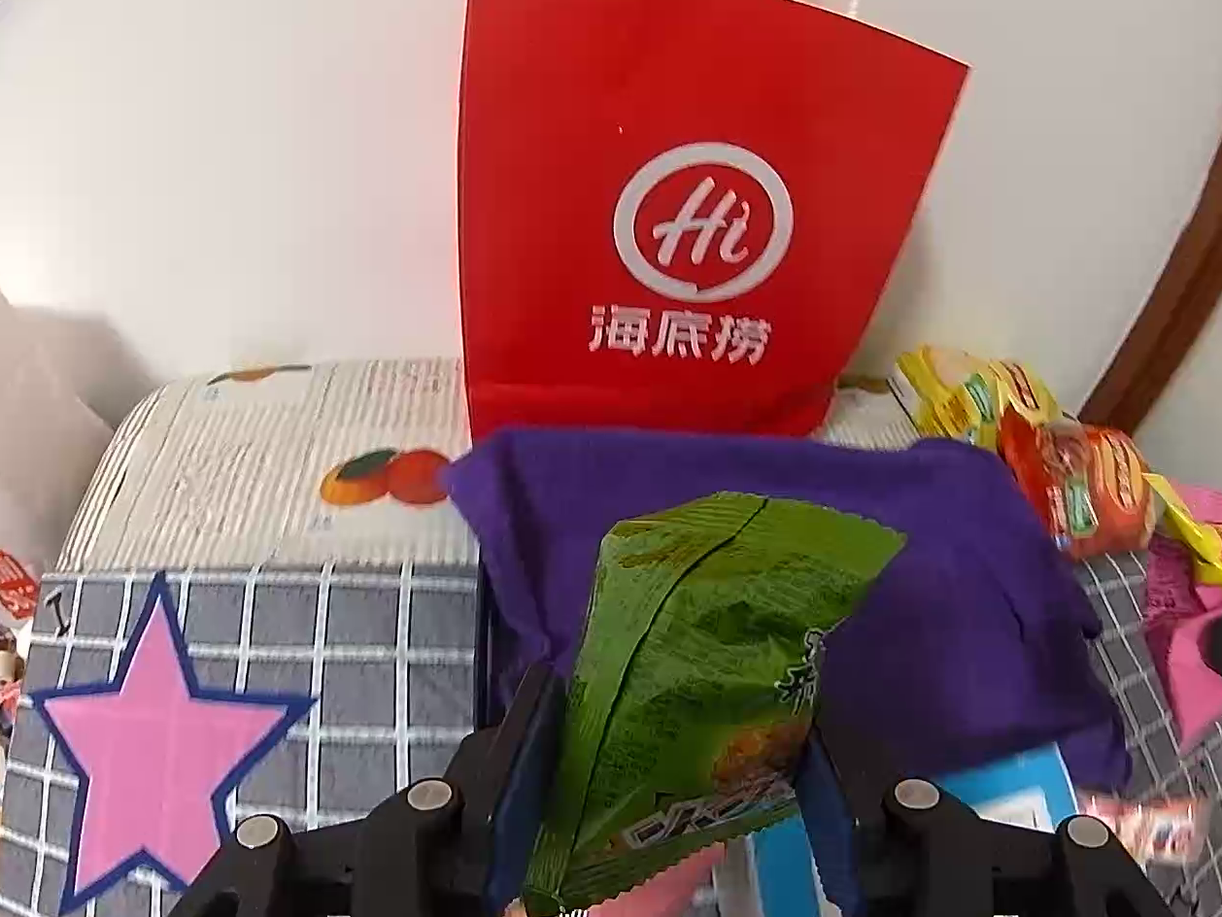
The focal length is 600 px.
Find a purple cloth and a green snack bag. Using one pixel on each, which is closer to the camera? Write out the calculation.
Purple cloth: at (964, 662), depth ~ 30.6 cm
Green snack bag: at (716, 601), depth ~ 9.4 cm
Comparison: 9.4 < 30.6
Closer: green snack bag
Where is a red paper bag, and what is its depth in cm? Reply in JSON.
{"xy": [694, 172], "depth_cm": 22.9}
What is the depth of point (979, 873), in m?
0.059
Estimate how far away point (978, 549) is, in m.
0.351
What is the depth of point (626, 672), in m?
0.094
